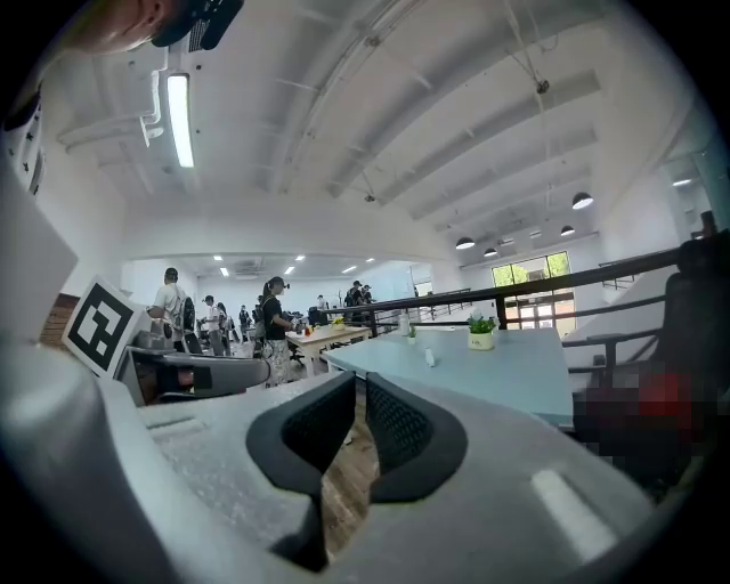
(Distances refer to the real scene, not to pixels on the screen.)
pixel [270, 188] to pixel [497, 404] straight line: 4.0 meters.
pixel [276, 347] depth value: 2.0 meters.
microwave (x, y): Microwave not visible.
plant position in the image: [480, 327]
